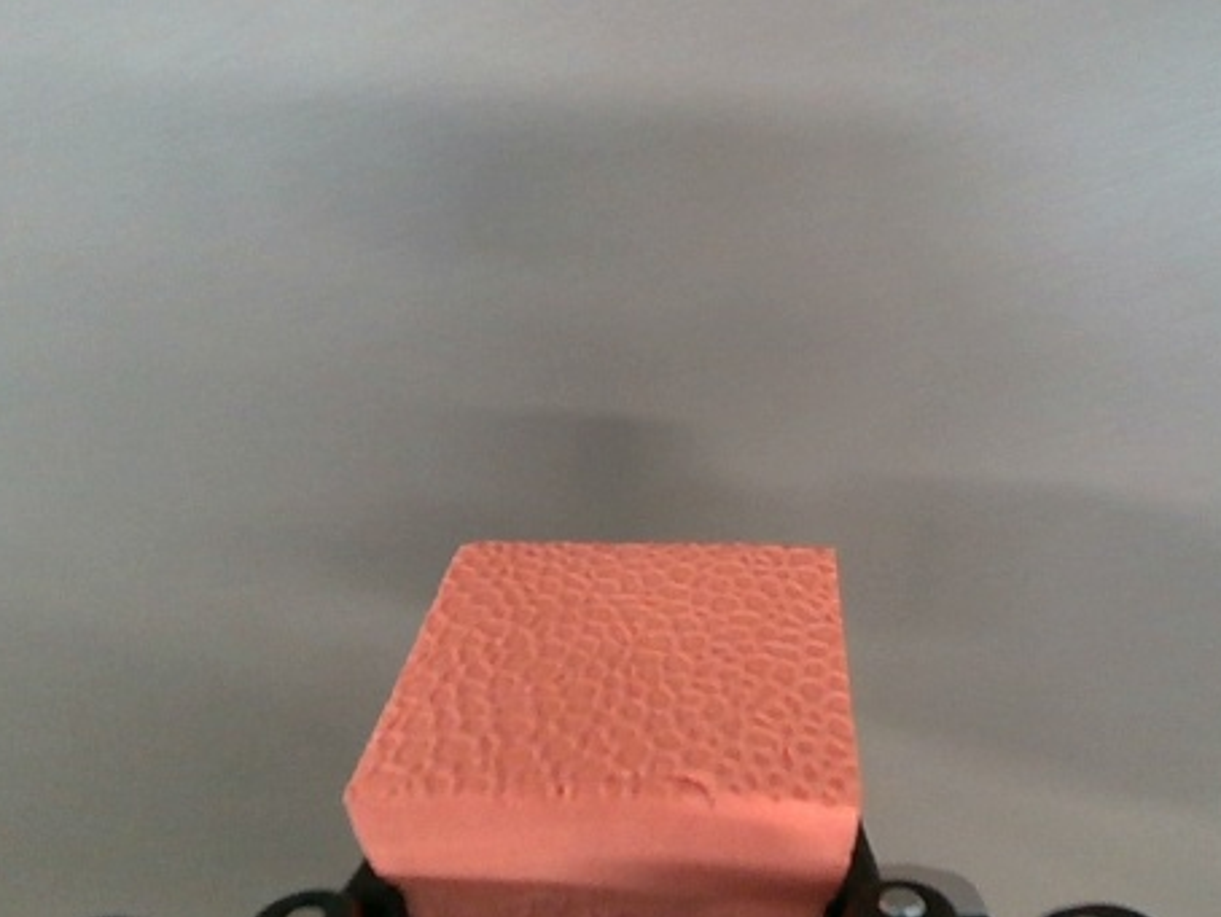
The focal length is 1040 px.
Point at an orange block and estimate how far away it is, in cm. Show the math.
Location: (603, 791)
Edge pixels: (348, 808), (856, 808)
Apparent span = 856 - 348 = 508 px
Real span ≈ 5.8 cm
Depth = focal length × real span / apparent span = 1040 × 5.8 / 508 = 11.9 cm
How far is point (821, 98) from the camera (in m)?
0.232
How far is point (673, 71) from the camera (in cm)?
23.7
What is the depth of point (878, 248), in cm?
23.8
